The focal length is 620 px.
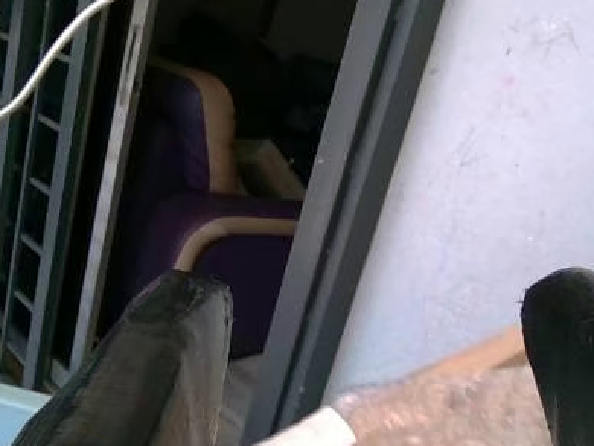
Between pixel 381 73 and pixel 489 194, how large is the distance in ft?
0.605

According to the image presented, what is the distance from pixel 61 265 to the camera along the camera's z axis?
1.394 m

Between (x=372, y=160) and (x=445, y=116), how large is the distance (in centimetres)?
9.8

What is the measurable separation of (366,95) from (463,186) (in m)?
0.153

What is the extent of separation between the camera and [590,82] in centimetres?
57.9

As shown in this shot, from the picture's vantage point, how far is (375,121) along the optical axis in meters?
0.724

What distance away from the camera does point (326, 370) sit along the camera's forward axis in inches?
32.33

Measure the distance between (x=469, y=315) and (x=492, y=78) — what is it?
10.23 inches

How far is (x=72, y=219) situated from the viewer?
142.1cm

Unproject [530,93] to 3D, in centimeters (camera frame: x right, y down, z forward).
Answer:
(23.9, -13.2, 62.5)

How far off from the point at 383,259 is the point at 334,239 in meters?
0.065

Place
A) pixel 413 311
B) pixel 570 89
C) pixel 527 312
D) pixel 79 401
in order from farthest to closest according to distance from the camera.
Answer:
1. pixel 413 311
2. pixel 570 89
3. pixel 527 312
4. pixel 79 401

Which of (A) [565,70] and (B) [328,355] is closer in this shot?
(A) [565,70]

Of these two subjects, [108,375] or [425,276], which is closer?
[108,375]

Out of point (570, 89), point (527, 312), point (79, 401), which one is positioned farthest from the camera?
point (570, 89)

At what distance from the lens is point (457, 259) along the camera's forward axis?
0.691 meters

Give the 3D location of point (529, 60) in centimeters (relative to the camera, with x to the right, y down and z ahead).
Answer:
(23.6, -16.6, 62.3)

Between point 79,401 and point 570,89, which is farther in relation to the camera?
point 570,89

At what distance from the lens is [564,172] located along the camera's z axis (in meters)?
0.601

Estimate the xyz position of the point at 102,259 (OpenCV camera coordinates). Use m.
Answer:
(-0.457, 0.087, 1.480)

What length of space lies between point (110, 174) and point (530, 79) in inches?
41.08

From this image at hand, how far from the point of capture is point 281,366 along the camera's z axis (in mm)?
821

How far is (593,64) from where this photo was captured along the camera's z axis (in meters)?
0.576
